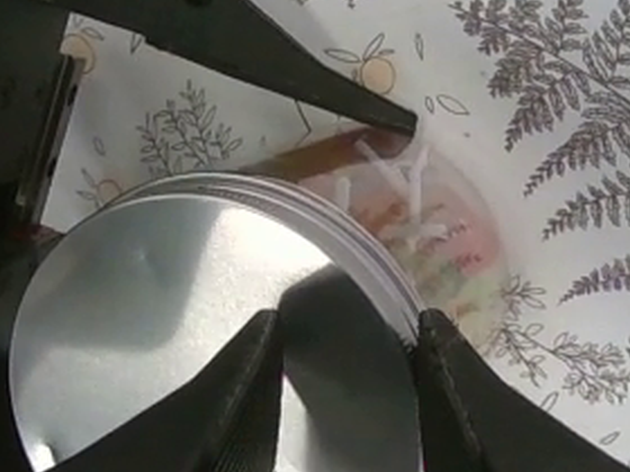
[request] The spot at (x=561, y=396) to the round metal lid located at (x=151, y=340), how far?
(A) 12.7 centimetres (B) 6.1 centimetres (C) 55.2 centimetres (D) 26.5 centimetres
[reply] (A) 12.7 centimetres
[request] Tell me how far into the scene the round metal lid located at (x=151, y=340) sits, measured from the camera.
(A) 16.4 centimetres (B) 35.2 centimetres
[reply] (A) 16.4 centimetres
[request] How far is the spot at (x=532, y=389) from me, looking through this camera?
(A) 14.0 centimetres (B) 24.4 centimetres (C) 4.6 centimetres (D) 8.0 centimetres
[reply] (B) 24.4 centimetres
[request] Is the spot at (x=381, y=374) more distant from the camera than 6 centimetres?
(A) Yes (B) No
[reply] (A) Yes
